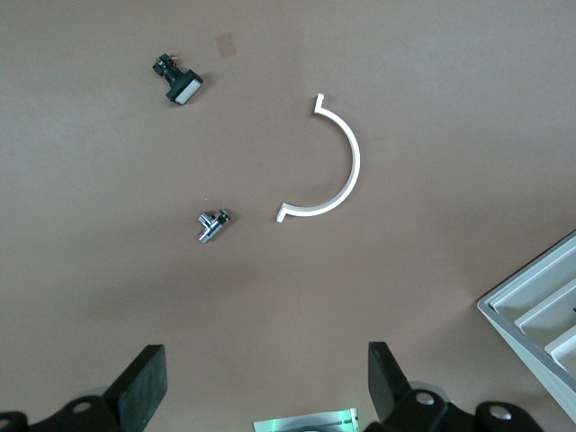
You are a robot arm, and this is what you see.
What distance separates the spot at (179, 319) from the camera? Answer in cm. Number only.

59.4

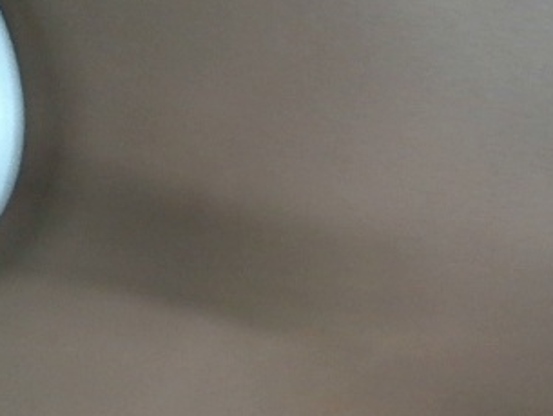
What distance separates the spot at (75, 396) from the camera? Answer in cm. Number only.

27.7

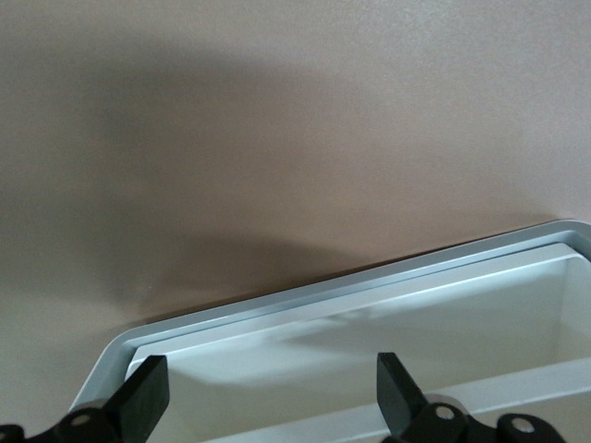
What distance separates the spot at (283, 331) from the camera? Answer in cm. Number only.

19.7

